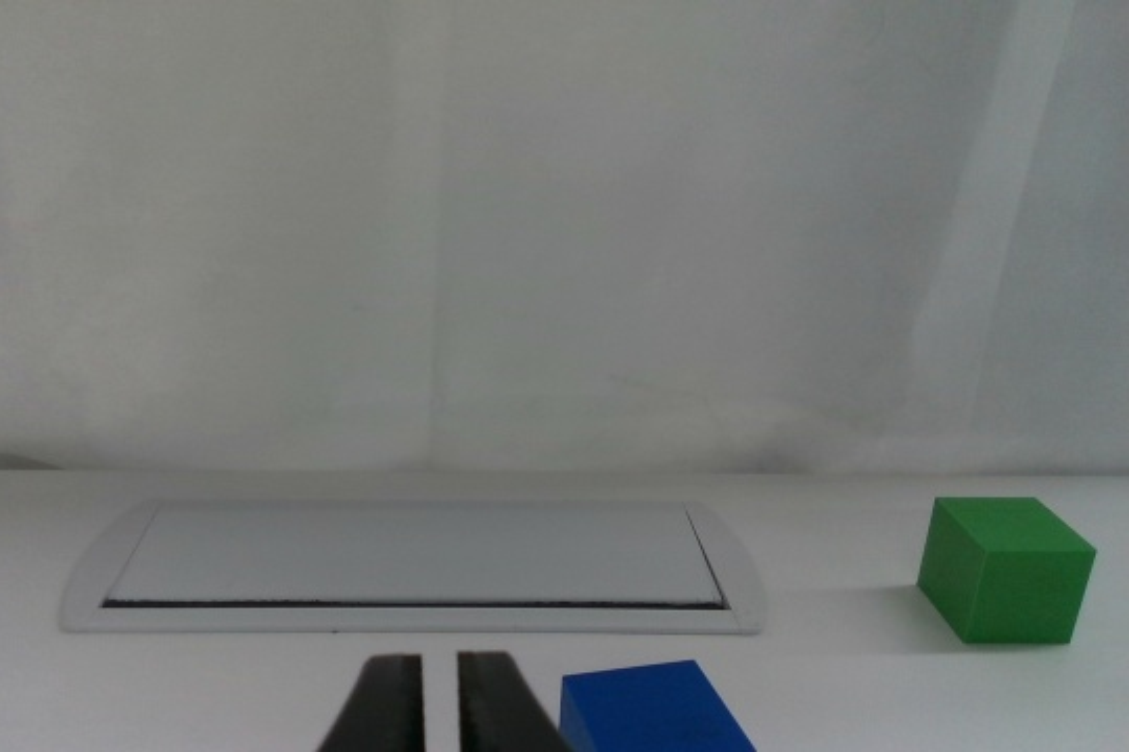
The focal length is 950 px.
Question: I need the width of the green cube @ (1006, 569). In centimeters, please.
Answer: 7.4 cm.

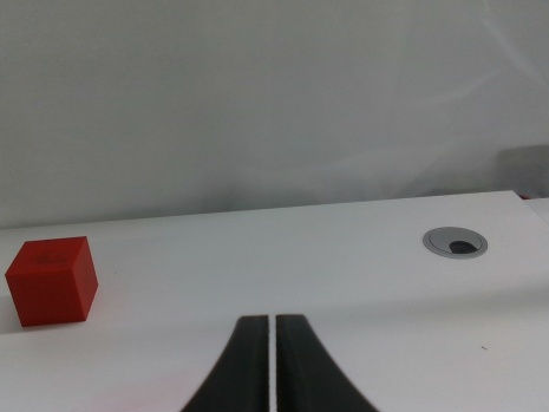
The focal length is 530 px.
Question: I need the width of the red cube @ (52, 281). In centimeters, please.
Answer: 7.0 cm.

